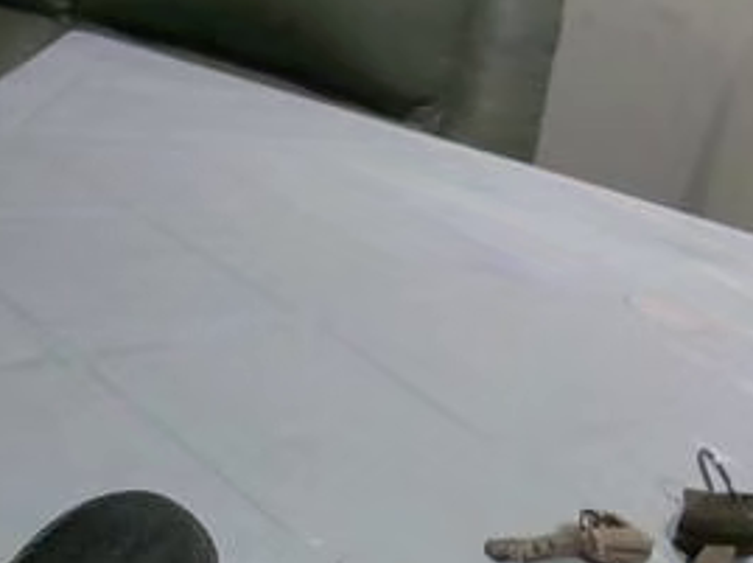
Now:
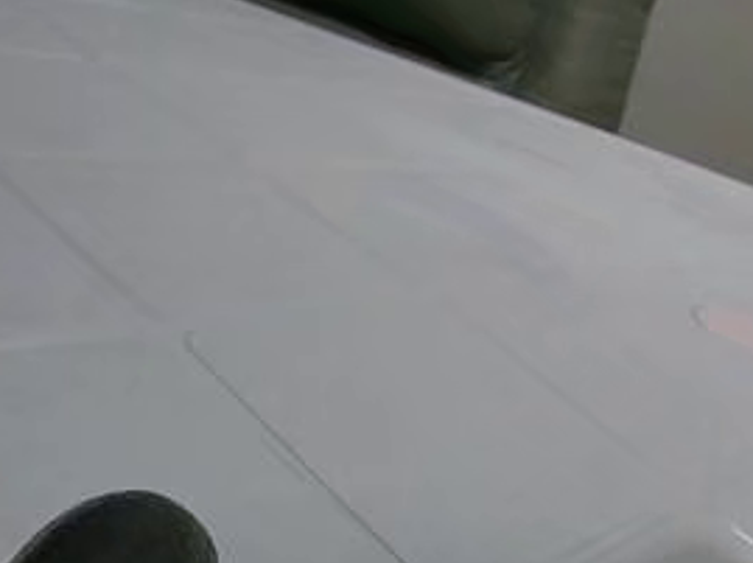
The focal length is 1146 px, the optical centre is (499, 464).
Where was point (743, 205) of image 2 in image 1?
[653, 220]
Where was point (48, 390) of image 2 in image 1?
[257, 351]
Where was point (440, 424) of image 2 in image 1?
[479, 368]
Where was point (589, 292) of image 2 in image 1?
[550, 288]
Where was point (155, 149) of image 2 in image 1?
[233, 202]
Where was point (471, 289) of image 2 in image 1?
[471, 289]
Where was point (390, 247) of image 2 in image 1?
[410, 263]
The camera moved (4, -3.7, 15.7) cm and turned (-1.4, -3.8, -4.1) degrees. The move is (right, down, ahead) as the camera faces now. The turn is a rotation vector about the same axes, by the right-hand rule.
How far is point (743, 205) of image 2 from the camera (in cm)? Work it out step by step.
In image 1: (653, 220)
Lens distortion: small
With the camera's turn undone = (653, 220) rotated by (1.4, 3.8, 4.1) degrees = (751, 202)
Parallax in x = 751 - 743 = 8 px, too small to triangulate
Depth by eye: about 72.9 cm
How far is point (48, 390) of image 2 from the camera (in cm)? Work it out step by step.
In image 1: (257, 351)
Lens distortion: small
With the camera's turn undone = (257, 351) rotated by (1.4, 3.8, 4.1) degrees = (344, 310)
Parallax in x = 344 - 48 = 296 px
Pixels from centre = 344 - 499 = -155 px
Depth = (focal length * move right - pixels from centre * move ahead) / parallax = (1146 * 4 - (-155) * 15.7) / 296 = (4584 - (-2433.5)) / 296 = 7017.5 / 296 = 23.7 cm
